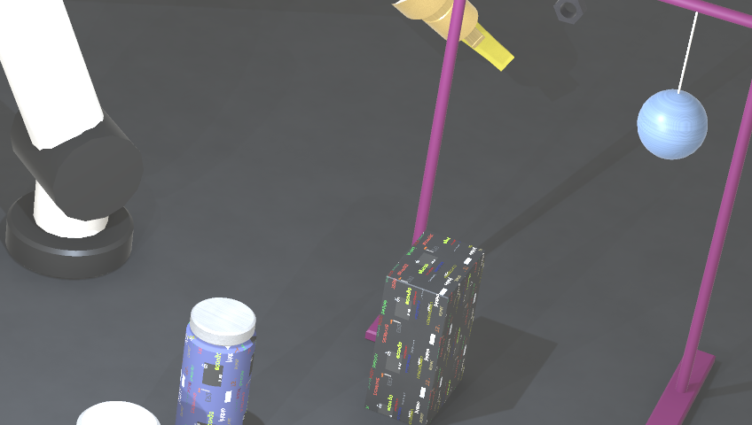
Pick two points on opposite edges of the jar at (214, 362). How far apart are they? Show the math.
True size ~ 6.4 cm
Endpoints: (182, 359), (252, 367)
Size in pixels = sqrt((252 - 182)**2 + (367 - 359)**2) = 70 px
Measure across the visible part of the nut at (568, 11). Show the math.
True size ~ 2.8 cm
Endpoints: (556, 11), (584, 11)
Size in pixels = 584 - 556 = 28 px
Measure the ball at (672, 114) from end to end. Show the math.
True size ~ 6.5 cm
Endpoints: (672, 89), (672, 158)
Size in pixels = 158 - 89 = 69 px
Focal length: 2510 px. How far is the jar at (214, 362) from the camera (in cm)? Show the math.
Depth = focal length * true size / size in pixels = 2510 * 6.4 / 70 = 229.5 cm
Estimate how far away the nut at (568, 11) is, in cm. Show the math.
Depth = focal length * true size / size in pixels = 2510 * 2.8 / 28 = 251.0 cm
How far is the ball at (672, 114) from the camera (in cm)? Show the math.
Depth = focal length * true size / size in pixels = 2510 * 6.5 / 69 = 236.4 cm
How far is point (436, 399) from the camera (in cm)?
242.9
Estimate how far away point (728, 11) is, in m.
2.305
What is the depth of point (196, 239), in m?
2.652
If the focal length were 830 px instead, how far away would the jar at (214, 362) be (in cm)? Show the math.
Depth = focal length * true size / size in pixels = 830 * 6.4 / 70 = 75.9 cm
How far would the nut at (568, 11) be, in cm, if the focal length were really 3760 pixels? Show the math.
Depth = focal length * true size / size in pixels = 3760 * 2.8 / 28 = 376.0 cm
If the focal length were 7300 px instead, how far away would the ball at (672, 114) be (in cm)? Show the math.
Depth = focal length * true size / size in pixels = 7300 * 6.5 / 69 = 687.7 cm
